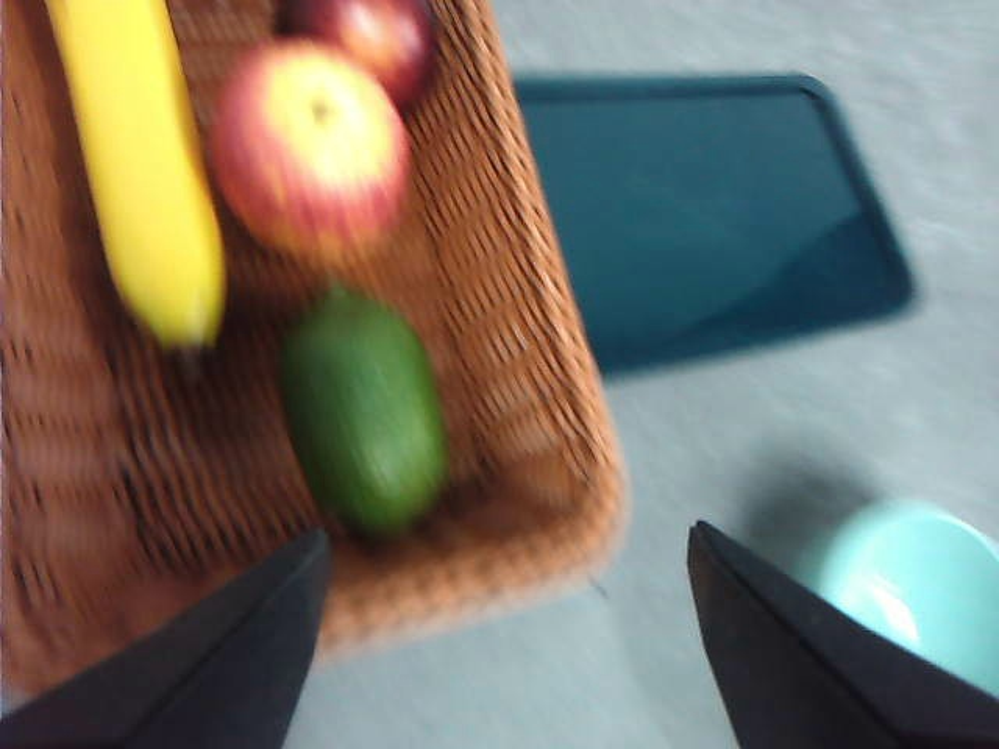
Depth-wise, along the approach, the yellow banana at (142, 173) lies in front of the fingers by 14.6 cm.
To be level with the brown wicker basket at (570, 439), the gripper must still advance 13.1 cm.
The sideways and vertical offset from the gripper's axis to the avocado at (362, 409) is 5.1 cm to the left and 2.3 cm down.
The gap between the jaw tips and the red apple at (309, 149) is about 17.2 cm.
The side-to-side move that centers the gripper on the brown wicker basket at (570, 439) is 2.1 cm to the right.
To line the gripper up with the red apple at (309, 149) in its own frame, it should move 6.9 cm to the left and 5.9 cm up.
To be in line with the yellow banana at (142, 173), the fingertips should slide 12.6 cm to the left.
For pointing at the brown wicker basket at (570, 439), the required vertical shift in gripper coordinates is down.
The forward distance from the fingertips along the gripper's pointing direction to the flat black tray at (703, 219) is 29.2 cm.
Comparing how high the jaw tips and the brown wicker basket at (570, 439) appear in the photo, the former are lower.
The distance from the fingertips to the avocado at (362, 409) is 12.5 cm.
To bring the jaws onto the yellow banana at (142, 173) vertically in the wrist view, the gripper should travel 5.0 cm up.
